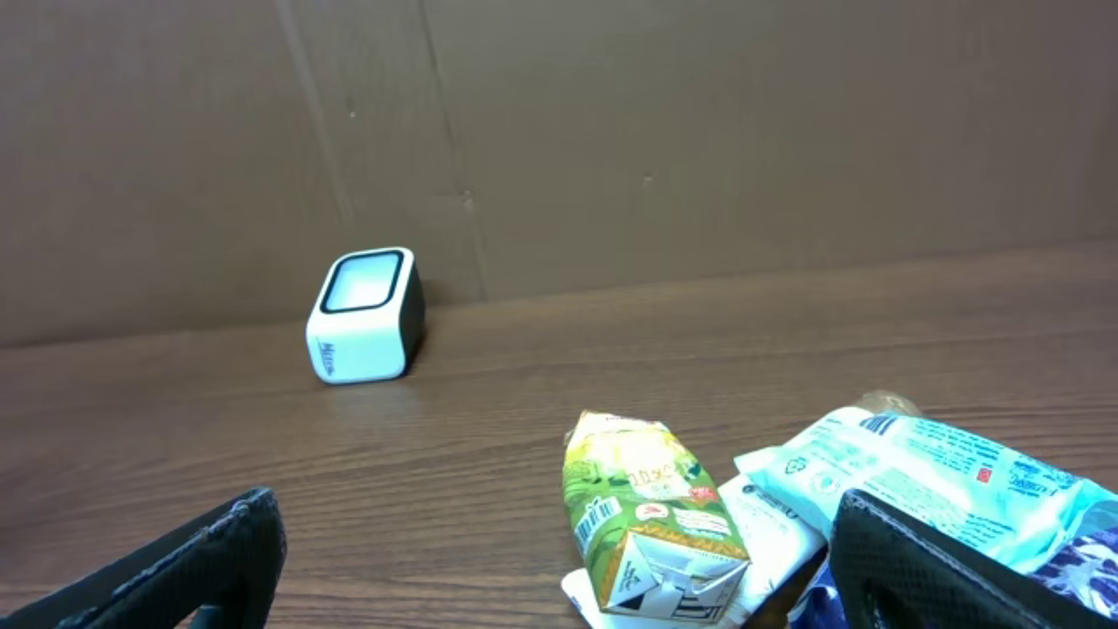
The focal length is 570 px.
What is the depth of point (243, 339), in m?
0.670
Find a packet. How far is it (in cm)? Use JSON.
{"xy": [661, 549], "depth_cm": 22.8}
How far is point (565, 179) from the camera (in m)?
0.592
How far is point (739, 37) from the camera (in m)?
0.516
